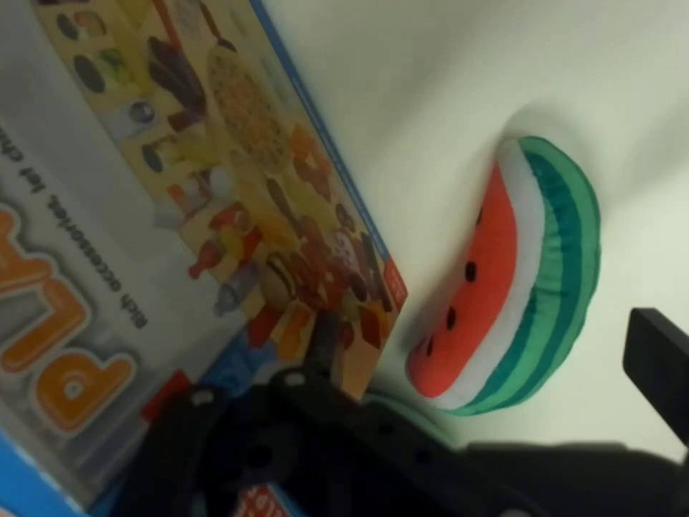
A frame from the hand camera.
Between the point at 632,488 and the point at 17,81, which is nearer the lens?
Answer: The point at 632,488
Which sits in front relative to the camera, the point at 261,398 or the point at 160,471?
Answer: The point at 160,471
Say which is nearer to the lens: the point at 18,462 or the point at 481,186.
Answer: The point at 18,462
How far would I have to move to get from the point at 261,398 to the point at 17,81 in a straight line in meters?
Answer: ~0.082 metres
